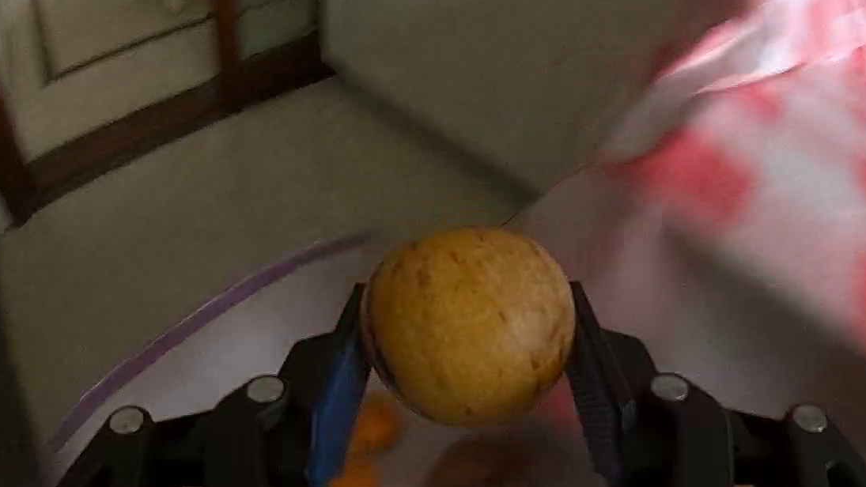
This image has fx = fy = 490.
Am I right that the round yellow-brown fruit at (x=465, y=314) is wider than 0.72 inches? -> yes
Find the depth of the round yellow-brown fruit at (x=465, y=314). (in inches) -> About 3.4 inches from the camera.
